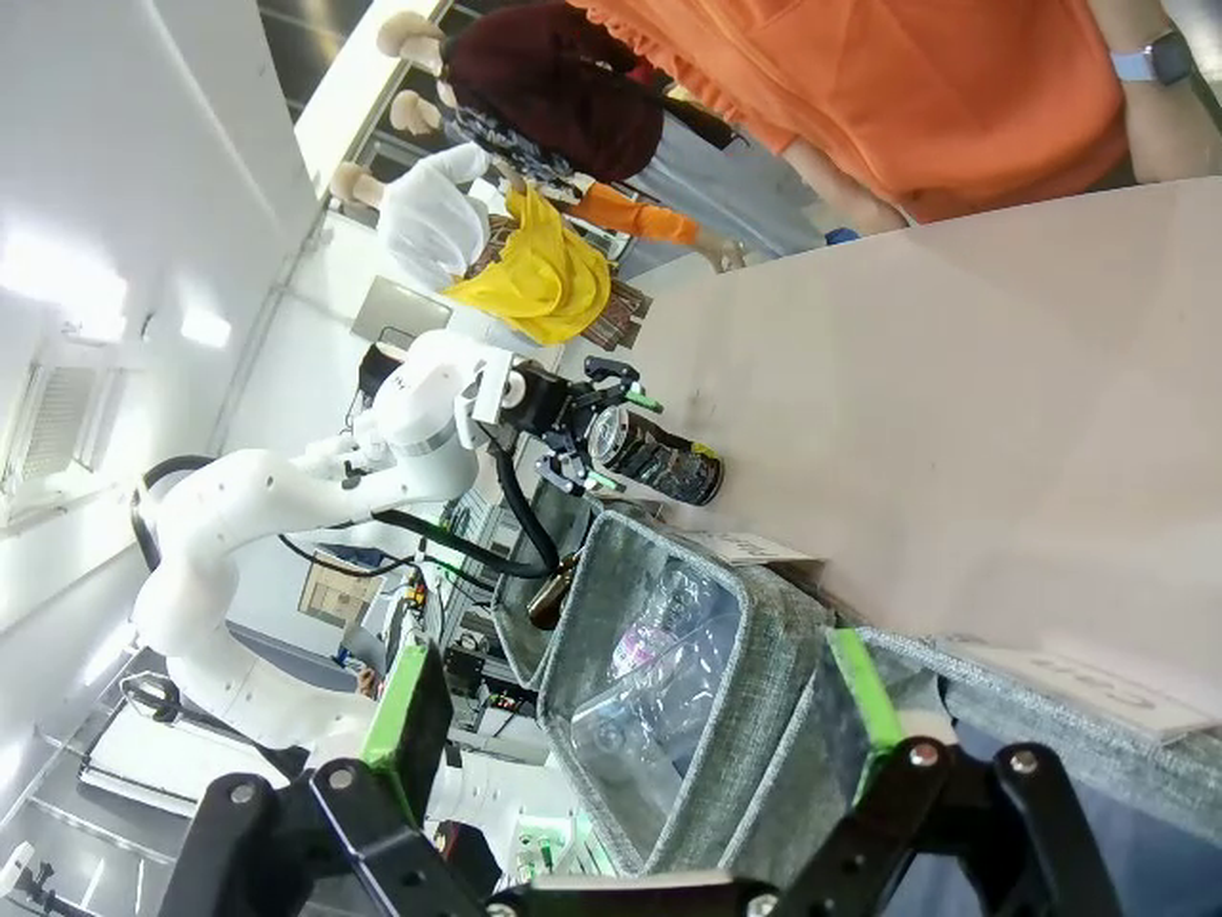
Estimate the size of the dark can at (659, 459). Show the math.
True span ≈ 14.0 cm
Edge pixels: (593, 426), (719, 489)
Span in the image = √((719 - 593)² + (489 - 426)²) = 141 px
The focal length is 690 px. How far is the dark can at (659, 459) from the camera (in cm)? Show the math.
Distance = focal length × true span / span in the image = 690 × 14.0 / 141 = 68.5 cm
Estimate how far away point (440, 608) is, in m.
2.244
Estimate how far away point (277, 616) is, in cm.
425.1
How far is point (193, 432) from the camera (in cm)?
405.8
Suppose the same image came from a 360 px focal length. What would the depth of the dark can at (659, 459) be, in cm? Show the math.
Distance = focal length × true span / span in the image = 360 × 14.0 / 141 = 35.7 cm
